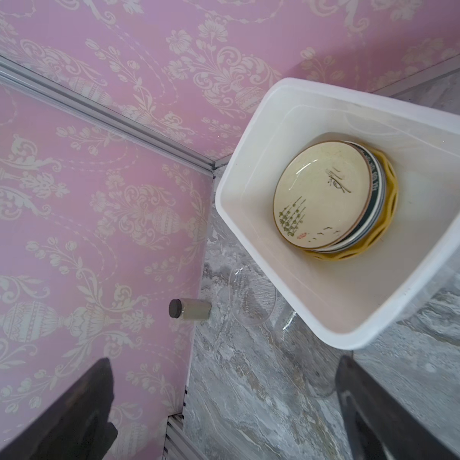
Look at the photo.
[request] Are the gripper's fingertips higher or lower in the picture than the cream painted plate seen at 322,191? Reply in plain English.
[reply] The gripper's fingertips are lower in the picture.
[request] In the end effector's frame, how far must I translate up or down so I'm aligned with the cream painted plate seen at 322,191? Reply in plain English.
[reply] The up/down offset of the cream painted plate seen at 322,191 from the tool axis, in the end effector's frame, is 6.8cm down.
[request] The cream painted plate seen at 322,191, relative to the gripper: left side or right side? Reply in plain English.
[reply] The lateral correction needed for the cream painted plate seen at 322,191 is to the right.
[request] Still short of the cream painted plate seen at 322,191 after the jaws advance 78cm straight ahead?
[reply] Nope
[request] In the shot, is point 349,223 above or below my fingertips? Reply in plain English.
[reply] In the shot, point 349,223 is above the fingertips.
